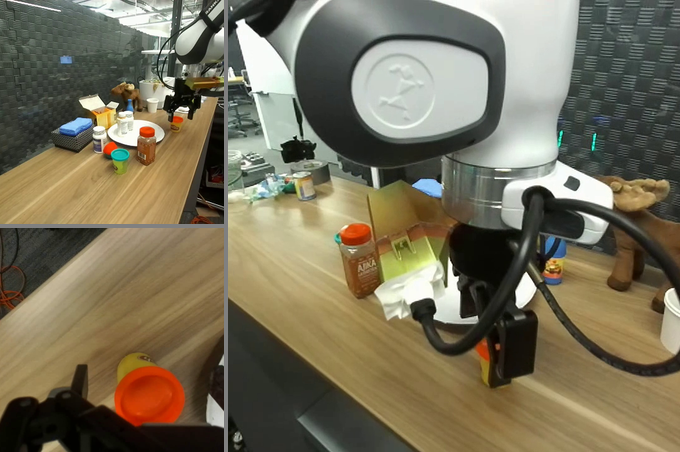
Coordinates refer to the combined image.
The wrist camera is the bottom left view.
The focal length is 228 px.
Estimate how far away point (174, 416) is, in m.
0.168
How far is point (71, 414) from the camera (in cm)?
10.1
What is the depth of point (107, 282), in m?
0.191
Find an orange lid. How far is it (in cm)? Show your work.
Position in the image: (148, 396)
Edges: (114, 398), (183, 392)
Size in the image = sqrt((183 - 114)**2 + (398 - 392)**2) = 69 px
Real size ~ 5.0 cm
Depth = focal length * real size / size in the image = 228 * 5.0 / 69 = 16.5 cm
